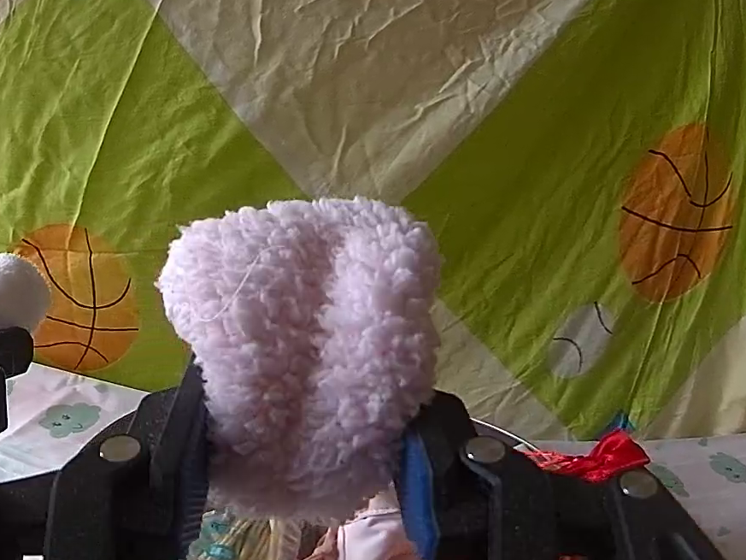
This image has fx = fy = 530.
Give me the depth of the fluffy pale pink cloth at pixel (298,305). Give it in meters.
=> 0.101 m
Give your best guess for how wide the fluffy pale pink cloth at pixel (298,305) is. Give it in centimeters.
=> 4.6 cm
